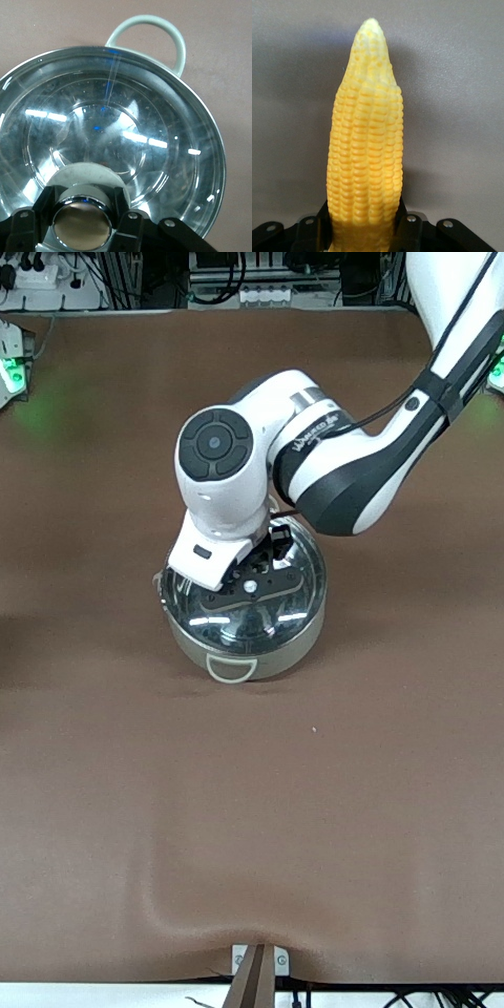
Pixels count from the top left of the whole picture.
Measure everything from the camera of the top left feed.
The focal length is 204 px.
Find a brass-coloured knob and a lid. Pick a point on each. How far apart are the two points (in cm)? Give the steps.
Brass-coloured knob: at (81, 225), depth ≈ 13.5 cm
Lid: at (100, 131), depth ≈ 22.7 cm
Offset across the image ≈ 6.2 cm
Depth offset = 22.7 - 13.5 = 9.2 cm
Distance = √(offset across the image² + depth offset²) = √(6.2² + 9.2²) = 11.1 cm
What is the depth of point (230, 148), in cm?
30.8
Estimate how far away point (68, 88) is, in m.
0.207
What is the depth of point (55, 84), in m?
0.199
